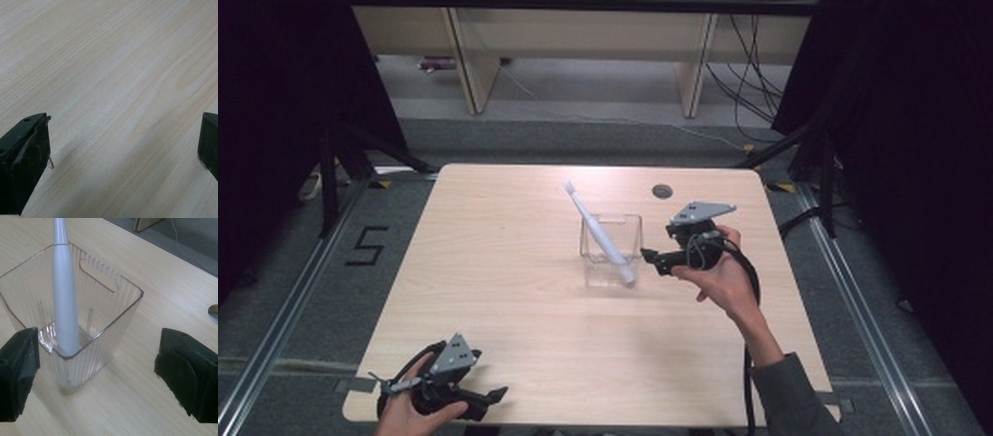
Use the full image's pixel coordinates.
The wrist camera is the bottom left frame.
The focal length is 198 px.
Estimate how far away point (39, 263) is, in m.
0.209
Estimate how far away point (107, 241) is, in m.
0.418
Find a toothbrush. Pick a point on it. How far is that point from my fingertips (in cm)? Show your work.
Where the fingertips would meet: at (96, 338), depth ≈ 11.2 cm
Toothbrush: at (65, 309), depth ≈ 20.3 cm
Ahead = object depth − fingertip depth = 20.3 − 11.2 = 9.1 cm
Right of the fingertips ≈ -2.4 cm
Down from the fingertips ≈ -2.5 cm
Distance = √(ahead² + right² + down²) = √(9.1² + (-2.4)² + (-2.5)²) = 9.7 cm
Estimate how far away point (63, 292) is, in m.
0.201
